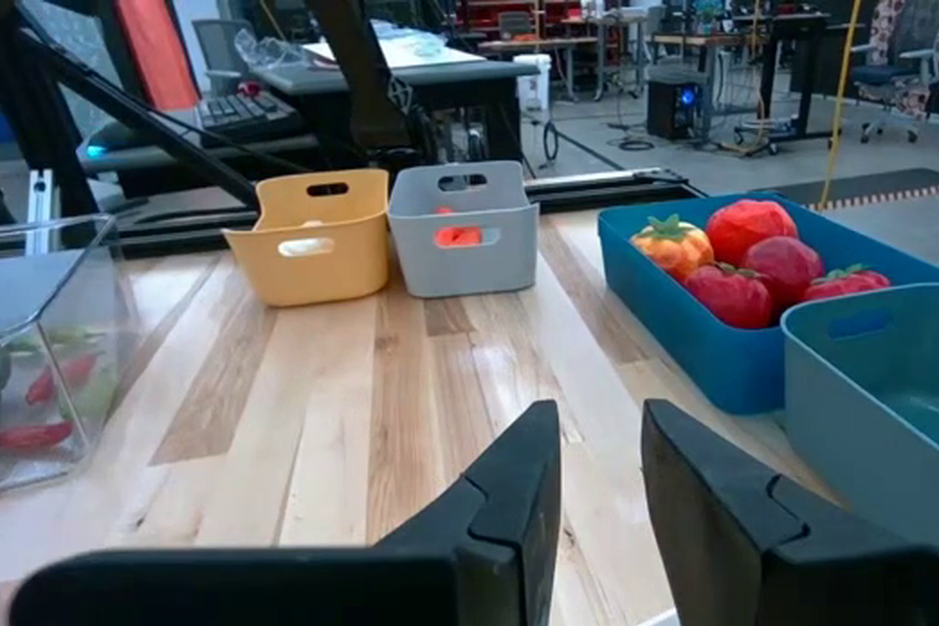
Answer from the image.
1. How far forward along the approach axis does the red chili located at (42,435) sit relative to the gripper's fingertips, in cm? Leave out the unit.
20.1
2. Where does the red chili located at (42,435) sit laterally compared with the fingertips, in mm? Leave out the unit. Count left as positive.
308
